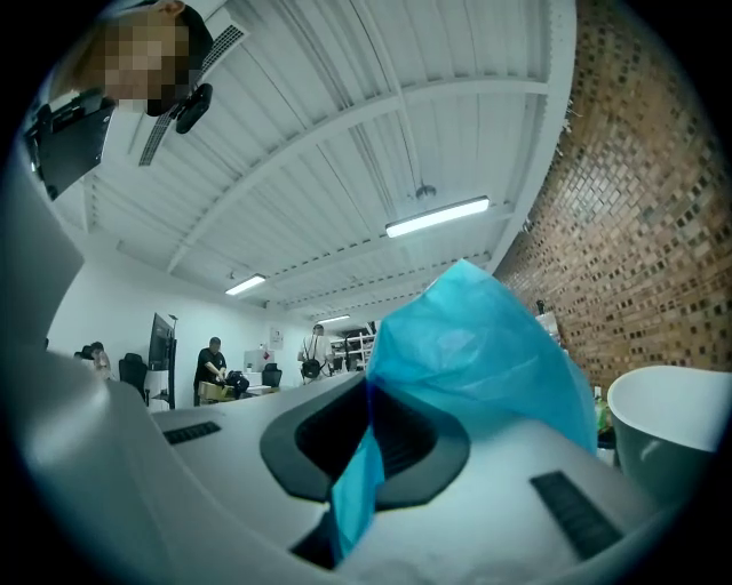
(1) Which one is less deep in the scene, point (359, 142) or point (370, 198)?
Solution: Point (359, 142) is nearer the lens.
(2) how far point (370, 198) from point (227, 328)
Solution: That's roughly 12.7ft.
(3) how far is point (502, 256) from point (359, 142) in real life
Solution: It's about 9.2ft.
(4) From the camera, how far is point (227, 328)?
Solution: Point (227, 328) sits about 10.2ft away.
